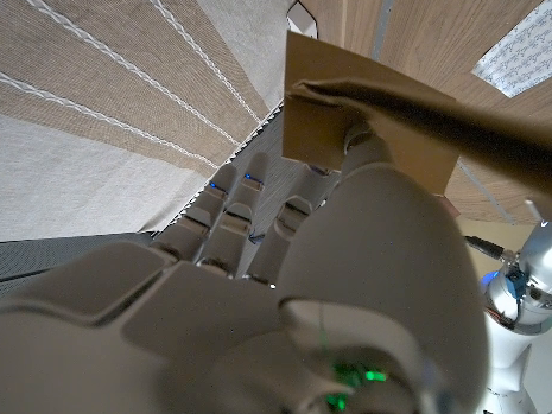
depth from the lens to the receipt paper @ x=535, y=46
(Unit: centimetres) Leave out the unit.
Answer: 26.7
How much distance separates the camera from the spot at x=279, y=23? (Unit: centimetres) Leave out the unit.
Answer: 69.1
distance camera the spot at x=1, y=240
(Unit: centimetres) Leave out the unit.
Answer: 58.7
